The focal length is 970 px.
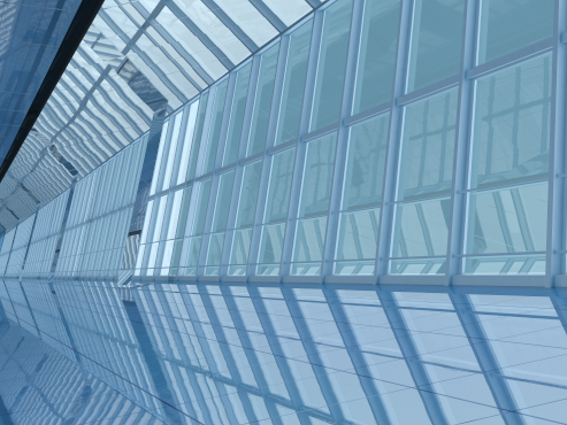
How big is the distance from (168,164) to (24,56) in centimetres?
1112

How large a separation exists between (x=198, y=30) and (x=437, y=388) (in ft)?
36.3

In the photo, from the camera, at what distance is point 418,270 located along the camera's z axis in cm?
3448

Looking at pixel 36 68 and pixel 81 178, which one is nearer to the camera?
pixel 36 68

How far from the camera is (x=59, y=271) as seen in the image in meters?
42.9

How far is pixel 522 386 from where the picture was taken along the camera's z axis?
16.0ft

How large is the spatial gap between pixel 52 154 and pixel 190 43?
14459 mm

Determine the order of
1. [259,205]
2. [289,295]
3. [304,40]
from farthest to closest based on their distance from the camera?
[304,40]
[259,205]
[289,295]

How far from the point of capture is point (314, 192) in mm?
33539

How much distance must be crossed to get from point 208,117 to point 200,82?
1791 millimetres

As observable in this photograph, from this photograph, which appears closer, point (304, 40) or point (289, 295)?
point (289, 295)

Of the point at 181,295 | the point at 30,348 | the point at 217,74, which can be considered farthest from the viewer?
the point at 217,74

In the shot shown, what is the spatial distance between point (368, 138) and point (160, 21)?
21.6 m

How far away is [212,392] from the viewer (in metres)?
6.16

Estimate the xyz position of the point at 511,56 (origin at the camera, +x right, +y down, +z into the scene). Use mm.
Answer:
(2450, -1612, 10464)

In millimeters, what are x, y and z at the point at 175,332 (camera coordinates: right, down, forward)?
(-1064, 1108, 10482)

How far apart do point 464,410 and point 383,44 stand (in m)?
33.4

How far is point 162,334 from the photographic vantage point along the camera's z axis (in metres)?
10.4

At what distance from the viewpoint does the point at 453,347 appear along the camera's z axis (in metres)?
6.47

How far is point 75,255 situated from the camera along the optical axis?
43147 mm

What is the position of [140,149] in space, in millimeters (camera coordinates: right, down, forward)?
(-4889, -2121, 34465)

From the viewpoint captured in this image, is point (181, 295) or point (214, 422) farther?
point (181, 295)

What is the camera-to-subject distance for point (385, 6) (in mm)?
38169
